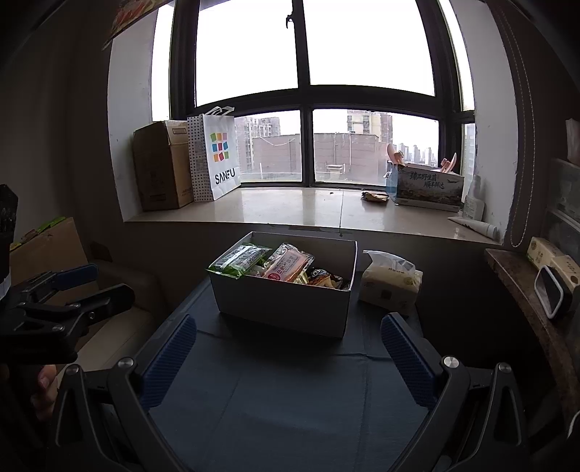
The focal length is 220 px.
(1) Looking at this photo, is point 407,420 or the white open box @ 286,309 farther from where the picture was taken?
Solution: the white open box @ 286,309
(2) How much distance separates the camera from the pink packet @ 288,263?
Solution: 49.2cm
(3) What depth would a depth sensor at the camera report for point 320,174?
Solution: 109.5cm
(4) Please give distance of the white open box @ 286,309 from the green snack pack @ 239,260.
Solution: 13.4cm
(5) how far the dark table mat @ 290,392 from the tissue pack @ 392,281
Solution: 30.5cm
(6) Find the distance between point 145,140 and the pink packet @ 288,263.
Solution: 83.6cm
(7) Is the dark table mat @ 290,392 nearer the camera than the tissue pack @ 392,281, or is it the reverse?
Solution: the dark table mat
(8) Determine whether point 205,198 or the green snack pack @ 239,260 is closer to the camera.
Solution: the green snack pack @ 239,260
